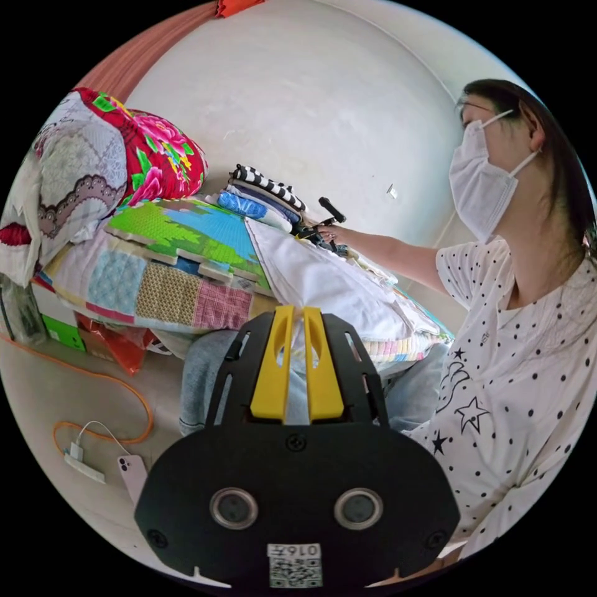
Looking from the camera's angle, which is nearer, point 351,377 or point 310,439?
point 310,439

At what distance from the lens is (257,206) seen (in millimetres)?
878

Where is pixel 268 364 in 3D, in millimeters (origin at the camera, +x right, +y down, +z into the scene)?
(-16, 28, 79)

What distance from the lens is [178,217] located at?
0.336m

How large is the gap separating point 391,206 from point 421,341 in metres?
1.602

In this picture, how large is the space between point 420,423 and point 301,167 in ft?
5.669

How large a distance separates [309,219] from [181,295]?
996 millimetres

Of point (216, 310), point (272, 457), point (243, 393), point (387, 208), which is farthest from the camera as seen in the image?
point (387, 208)

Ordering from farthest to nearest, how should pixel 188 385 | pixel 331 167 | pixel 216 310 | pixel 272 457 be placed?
pixel 331 167, pixel 216 310, pixel 188 385, pixel 272 457

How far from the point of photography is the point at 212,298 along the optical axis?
0.843 ft

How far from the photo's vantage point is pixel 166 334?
0.847ft

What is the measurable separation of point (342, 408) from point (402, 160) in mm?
2167

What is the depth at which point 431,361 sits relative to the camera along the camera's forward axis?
25.00 inches

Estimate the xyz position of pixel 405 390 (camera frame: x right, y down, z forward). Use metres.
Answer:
(0.443, 0.362, 0.614)

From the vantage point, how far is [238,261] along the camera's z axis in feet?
1.048

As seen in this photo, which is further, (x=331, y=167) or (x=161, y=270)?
(x=331, y=167)

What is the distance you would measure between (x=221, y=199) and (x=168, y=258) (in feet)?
2.491

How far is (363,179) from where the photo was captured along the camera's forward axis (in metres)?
1.330

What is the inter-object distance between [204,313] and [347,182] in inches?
64.77

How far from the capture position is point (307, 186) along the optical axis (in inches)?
50.40

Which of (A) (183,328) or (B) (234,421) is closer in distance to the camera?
(B) (234,421)

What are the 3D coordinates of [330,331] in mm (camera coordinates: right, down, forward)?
(17, 15, 98)

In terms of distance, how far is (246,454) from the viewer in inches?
1.60
